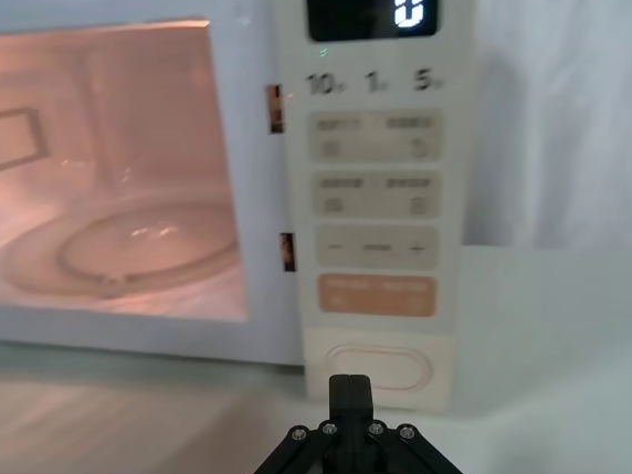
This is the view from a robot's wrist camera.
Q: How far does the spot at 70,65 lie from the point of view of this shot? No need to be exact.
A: About 49 cm
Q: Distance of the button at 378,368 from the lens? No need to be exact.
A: About 24 cm
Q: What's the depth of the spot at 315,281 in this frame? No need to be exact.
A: About 22 cm
